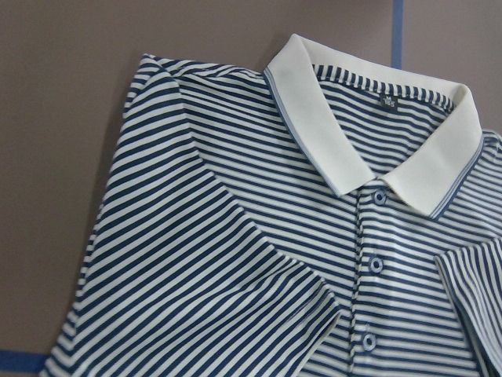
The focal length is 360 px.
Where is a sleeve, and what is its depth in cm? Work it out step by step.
Location: (187, 294)
Endpoints: (100, 214), (327, 284)
Span in pixels = sqrt((327 - 100)**2 + (284 - 214)**2) = 238 px
Actual span ~ 15.3 cm
Distance = focal length * actual span / span in pixels = 360 * 15.3 / 238 = 23.1 cm
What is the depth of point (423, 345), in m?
0.253
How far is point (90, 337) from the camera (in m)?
0.203
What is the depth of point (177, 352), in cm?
21.1
